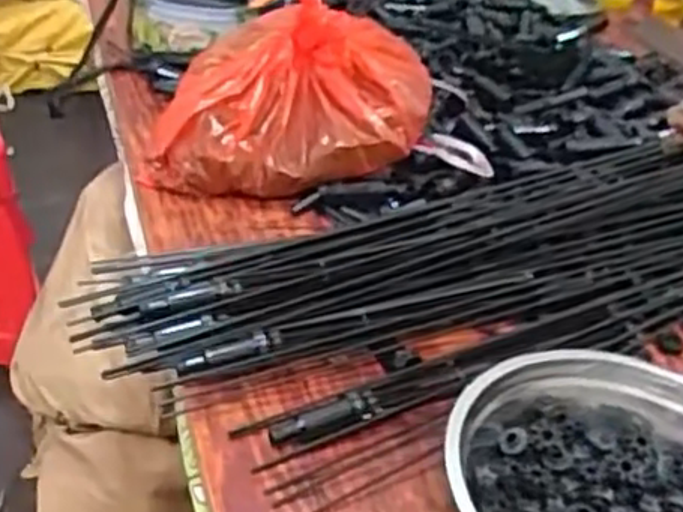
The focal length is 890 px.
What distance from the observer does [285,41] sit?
2.817 ft

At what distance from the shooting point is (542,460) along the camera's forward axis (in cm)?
60.7

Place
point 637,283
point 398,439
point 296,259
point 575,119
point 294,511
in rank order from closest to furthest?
point 294,511, point 398,439, point 296,259, point 637,283, point 575,119

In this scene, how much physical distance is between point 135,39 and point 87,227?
0.954 ft

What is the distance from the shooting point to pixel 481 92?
101.9cm

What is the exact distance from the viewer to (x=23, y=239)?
1.41 meters

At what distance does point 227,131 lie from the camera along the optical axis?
0.81 m

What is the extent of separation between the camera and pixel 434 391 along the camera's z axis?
64.1 cm

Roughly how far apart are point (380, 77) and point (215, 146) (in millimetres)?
171

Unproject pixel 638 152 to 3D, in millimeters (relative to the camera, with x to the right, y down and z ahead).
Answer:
(270, -96, 903)

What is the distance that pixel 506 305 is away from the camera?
729 millimetres

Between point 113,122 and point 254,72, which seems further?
point 113,122

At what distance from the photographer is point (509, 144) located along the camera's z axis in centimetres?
91.7

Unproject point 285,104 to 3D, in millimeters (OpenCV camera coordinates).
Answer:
(-52, -140, 832)

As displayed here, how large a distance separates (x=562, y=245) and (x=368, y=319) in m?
0.20

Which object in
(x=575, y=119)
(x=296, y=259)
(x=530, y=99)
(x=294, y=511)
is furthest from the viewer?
(x=530, y=99)

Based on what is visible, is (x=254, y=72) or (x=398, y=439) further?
(x=254, y=72)

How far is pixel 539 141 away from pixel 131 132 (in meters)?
0.41

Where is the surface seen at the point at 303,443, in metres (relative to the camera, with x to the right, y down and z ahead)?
(-0.026, 0.125, 0.597)

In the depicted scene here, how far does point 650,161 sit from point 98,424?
673mm

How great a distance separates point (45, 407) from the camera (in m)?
1.14

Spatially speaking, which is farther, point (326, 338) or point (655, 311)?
point (655, 311)

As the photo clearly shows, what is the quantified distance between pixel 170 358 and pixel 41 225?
1455mm
